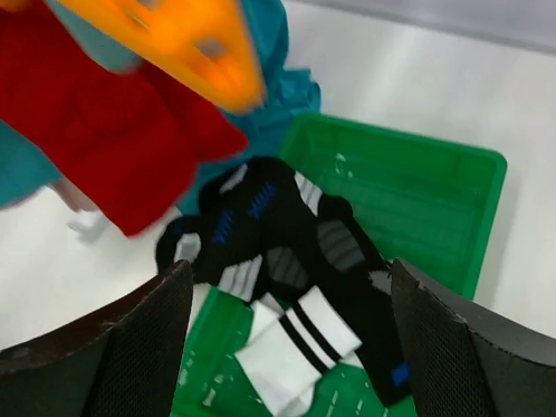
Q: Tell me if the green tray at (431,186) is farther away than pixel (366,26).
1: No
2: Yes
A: 1
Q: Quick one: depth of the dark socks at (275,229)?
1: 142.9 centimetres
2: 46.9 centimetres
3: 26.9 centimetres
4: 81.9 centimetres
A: 2
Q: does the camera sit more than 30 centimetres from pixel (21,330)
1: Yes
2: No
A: 1
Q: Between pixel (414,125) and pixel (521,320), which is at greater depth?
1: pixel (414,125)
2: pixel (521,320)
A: 1
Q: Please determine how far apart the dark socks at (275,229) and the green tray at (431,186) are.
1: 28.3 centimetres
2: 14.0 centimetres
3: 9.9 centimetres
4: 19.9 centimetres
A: 4
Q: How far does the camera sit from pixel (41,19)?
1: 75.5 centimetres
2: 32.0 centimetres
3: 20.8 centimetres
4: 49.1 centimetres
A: 3
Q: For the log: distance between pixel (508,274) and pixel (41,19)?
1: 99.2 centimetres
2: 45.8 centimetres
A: 2
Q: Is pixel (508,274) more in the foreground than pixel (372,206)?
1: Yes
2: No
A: 1
